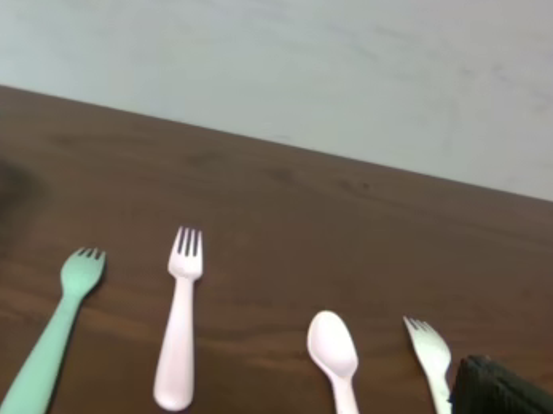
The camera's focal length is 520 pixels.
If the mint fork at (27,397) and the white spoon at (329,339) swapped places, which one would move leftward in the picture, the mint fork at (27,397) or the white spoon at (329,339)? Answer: the white spoon
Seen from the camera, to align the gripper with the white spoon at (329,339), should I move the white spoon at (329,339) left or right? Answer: left
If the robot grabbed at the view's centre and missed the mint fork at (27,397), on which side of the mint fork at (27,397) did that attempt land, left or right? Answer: right
